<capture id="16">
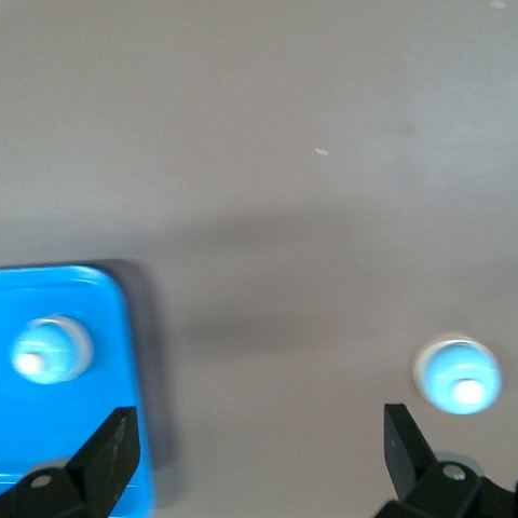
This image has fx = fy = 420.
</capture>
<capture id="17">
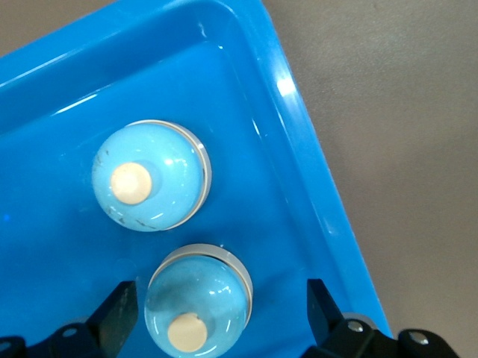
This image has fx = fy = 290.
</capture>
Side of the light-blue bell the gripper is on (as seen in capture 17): right
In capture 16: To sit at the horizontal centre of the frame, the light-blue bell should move left.
